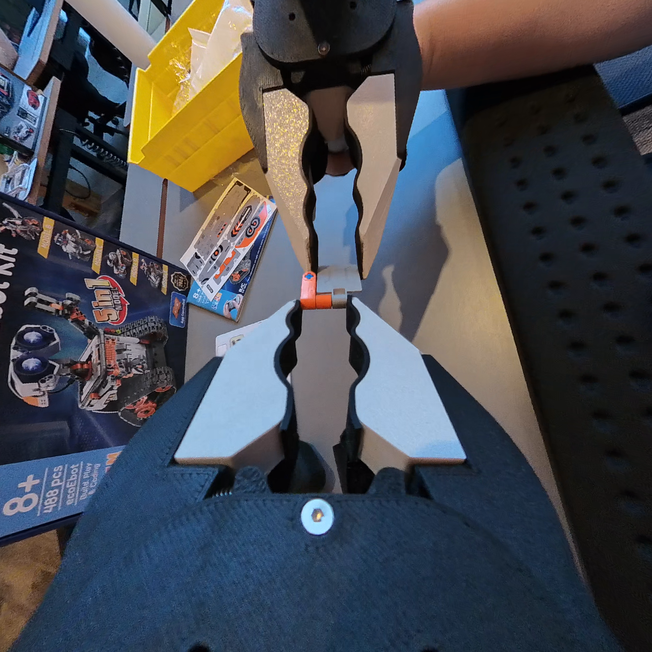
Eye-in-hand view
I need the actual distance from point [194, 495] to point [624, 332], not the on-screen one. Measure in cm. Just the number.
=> 24.4
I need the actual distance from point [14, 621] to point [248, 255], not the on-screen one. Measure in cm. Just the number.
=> 346.0
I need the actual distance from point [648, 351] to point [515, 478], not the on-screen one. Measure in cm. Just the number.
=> 18.6
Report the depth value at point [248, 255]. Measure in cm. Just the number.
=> 38.9
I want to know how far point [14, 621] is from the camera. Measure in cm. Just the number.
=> 196.8
